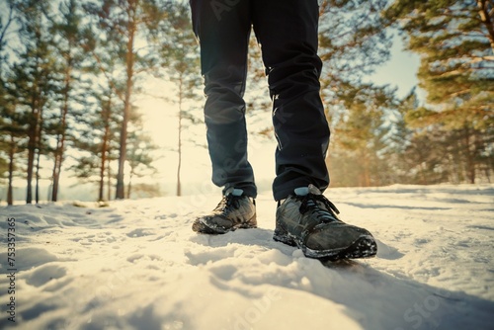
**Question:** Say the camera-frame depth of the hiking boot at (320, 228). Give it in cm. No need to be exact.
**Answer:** 67 centimeters.

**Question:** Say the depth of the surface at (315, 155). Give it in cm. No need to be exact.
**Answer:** 85 centimeters.

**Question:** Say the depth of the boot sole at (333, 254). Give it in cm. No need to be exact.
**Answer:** 63 centimeters.

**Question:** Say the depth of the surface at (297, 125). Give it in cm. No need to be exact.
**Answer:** 88 centimeters.

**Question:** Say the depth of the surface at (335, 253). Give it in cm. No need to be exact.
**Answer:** 62 centimeters.

